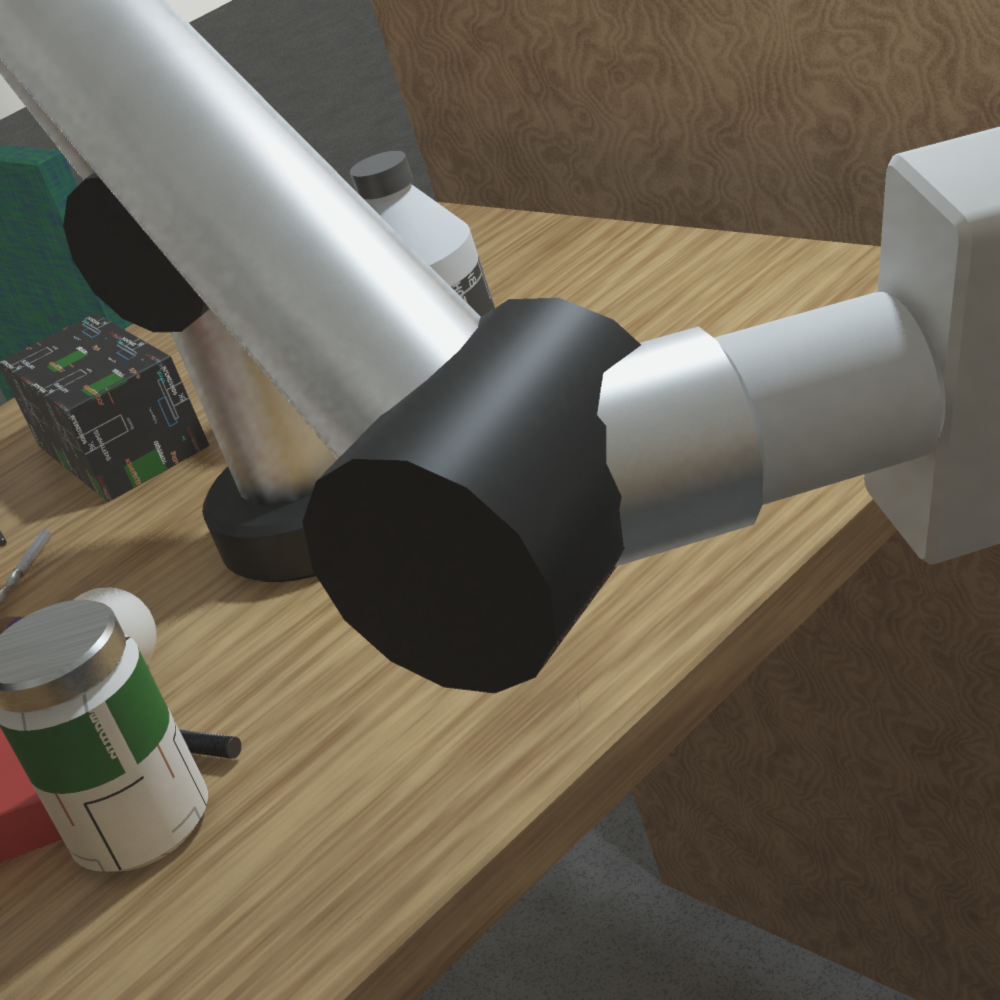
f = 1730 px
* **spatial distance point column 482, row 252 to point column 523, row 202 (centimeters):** 20.3
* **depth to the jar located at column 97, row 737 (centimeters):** 68.1
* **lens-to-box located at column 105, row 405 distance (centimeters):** 100.0
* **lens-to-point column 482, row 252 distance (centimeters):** 117.9
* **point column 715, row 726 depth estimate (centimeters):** 159.5
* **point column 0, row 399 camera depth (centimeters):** 355.0
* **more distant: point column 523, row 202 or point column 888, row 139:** point column 523, row 202
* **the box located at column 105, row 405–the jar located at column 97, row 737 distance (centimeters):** 35.8
